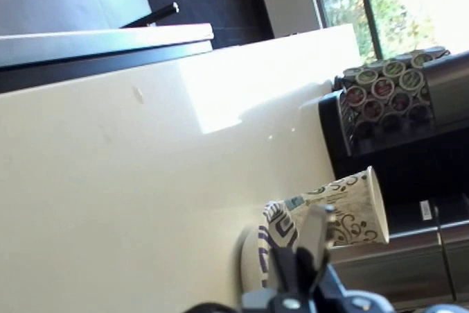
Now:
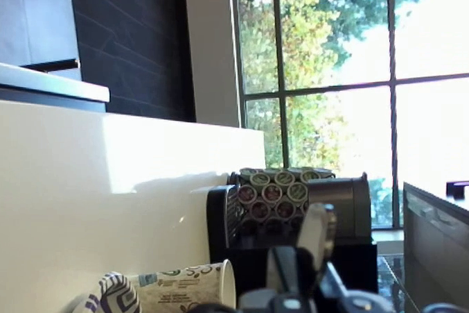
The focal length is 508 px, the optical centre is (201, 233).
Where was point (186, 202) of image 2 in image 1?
[299, 119]
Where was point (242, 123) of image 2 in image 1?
[322, 21]
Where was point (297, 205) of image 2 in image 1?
[413, 94]
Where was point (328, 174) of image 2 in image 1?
[442, 52]
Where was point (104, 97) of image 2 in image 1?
[209, 34]
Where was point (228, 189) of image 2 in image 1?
[337, 95]
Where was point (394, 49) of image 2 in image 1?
out of view
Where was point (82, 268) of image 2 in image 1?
[234, 204]
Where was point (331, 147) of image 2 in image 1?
[423, 20]
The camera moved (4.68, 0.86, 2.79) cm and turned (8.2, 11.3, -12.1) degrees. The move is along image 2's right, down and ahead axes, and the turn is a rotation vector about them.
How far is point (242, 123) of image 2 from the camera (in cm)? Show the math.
Match in image 1: (322, 21)
Lens distortion: small
With the camera's turn undone = (322, 21) rotated by (-8.2, -11.3, 12.1) degrees = (248, 124)
Parallax in x = 248 - 242 = 6 px, too small to triangulate
Estimated depth: about 435.8 cm
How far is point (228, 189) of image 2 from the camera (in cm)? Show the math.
Match in image 1: (337, 95)
Lens distortion: small
With the camera's turn undone = (337, 95) rotated by (-8.2, -11.3, 12.1) degrees = (249, 193)
Parallax in x = 249 - 228 = 21 px
Pixels from centre = 249 - 201 = 48 px
Depth = (focal length * move right - pixels from centre * move ahead) / parallax = (508 * 4.68 - 48 * 2.79) / 21 = (2377.44 - 133.92) / 21 = 2243.52 / 21 = 106.8 cm
